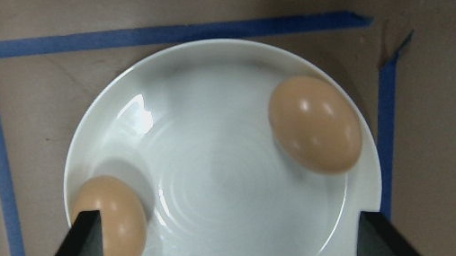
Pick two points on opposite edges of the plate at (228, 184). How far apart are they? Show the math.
Real span ≈ 17.9 cm
Opposite edges: (64, 170), (380, 170)
Span in pixels = 380 − 64 = 316 px
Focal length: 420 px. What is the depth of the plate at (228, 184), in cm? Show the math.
Depth = focal length × real span / span in pixels = 420 × 17.9 / 316 = 23.8 cm
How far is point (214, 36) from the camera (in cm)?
23.9
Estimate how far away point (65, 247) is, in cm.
11.8
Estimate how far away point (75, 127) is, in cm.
25.3
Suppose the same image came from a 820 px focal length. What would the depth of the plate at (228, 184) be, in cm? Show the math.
Depth = focal length × real span / span in pixels = 820 × 17.9 / 316 = 46.4 cm
